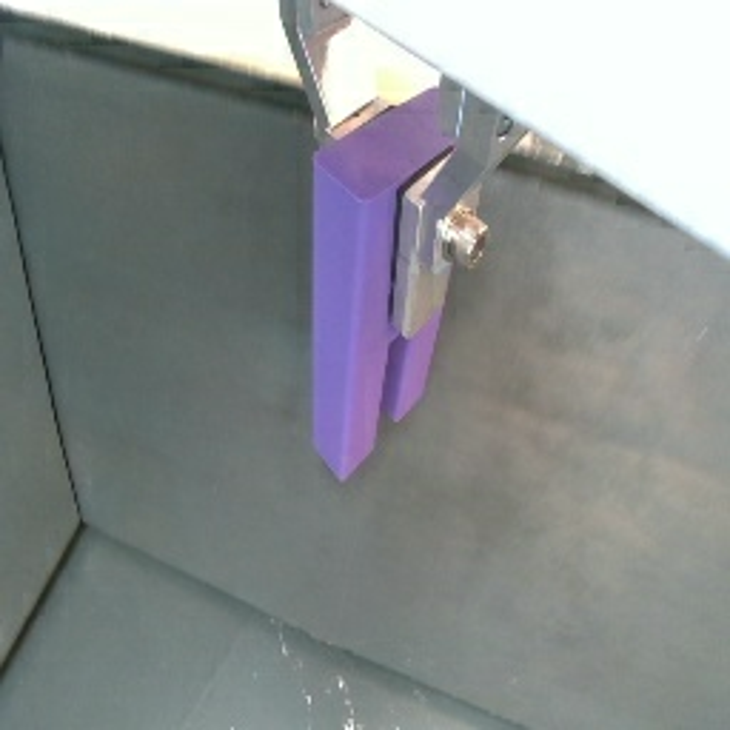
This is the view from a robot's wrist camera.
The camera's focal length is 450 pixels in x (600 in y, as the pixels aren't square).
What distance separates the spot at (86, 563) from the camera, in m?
0.262 metres
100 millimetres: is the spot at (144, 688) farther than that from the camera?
Yep
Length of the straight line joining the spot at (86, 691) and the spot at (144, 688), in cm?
2.9 centimetres
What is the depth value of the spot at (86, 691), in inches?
9.1 inches
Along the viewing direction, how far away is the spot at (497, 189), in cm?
21.2 centimetres
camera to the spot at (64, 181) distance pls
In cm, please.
25.3 centimetres
